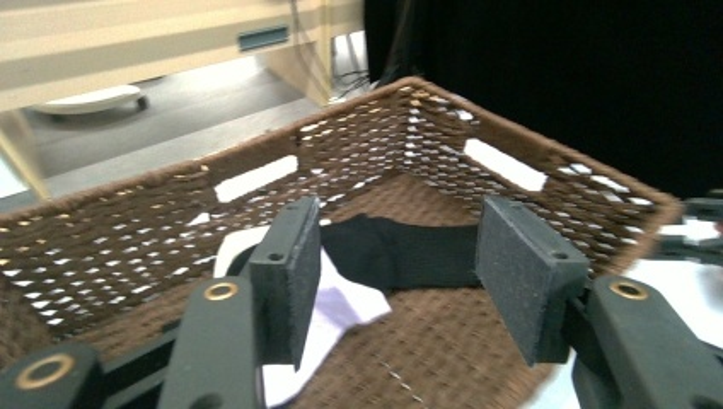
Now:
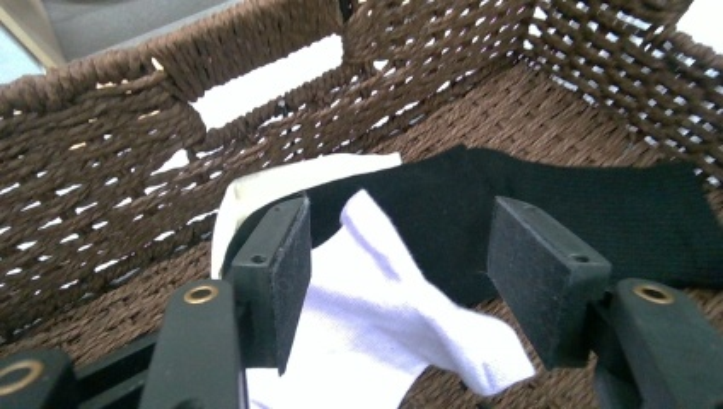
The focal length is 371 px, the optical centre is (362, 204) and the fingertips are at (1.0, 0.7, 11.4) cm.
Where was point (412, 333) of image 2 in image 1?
[332, 307]
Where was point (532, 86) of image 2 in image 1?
[413, 184]
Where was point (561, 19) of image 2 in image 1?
[422, 148]
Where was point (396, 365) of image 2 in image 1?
[325, 332]
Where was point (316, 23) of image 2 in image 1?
[282, 149]
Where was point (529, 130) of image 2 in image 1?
[409, 208]
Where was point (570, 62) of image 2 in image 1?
[430, 171]
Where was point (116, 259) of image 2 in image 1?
[148, 285]
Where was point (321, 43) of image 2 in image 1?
[284, 159]
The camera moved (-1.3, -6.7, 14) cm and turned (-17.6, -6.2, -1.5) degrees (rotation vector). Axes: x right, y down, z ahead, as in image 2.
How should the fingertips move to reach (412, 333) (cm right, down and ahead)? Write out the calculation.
Match in image 1: (332, 307)
Lens distortion: small
With the camera's turn undone = (332, 307) rotated by (17.6, 6.2, 1.5) degrees = (372, 190)
Parallax in y = 190 - 333 = -143 px
Pixels from centre = 190 - 204 = -14 px
Depth = (focal length × move down - pixels from centre × move ahead) / parallax = (371 × (-6.7) - (-14) × 14) / (-143) = (-2485.7 - (-196)) / (-143) = -2289.7 / (-143) = 16.0 cm
Right of the camera = (x - centre x) × depth / focal length = (412 - 362) × 16.0 / 371 = 2.2 cm
Down from the camera = (y - centre y) × depth / focal length = (333 - 204) × 16.0 / 371 = 5.6 cm
From the fingertips = (right, down, depth) - fingertips = (2.2, 5.6, 16.0) - (1.0, 0.7, 11.4) = (1.2, 4.9, 4.6) cm
Between the fingers? no
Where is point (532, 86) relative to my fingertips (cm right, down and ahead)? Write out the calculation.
Match in image 1: (413, 184)
Lens distortion: small
With the camera's turn undone = (413, 184) rotated by (17.6, 6.2, 1.5) degrees = (462, 64)
Parallax in x = 462 - 532 = -70 px
Pixels from centre = 462 - 362 = 100 px
Depth = (focal length × move right - pixels from centre × move ahead) / parallax = (371 × (-1.3) - 100 × 14) / (-70) = (-482.3 - 1400) / (-70) = -1882.3 / (-70) = 26.9 cm
Right of the camera ≈ 12.5 cm
Down from the camera ≈ -8.7 cm
From the fingertips = (right, down, depth) - fingertips = (12.5, -8.7, 26.9) - (1.0, 0.7, 11.4) = (11.5, -9.4, 15.5) cm
Between the fingers? no
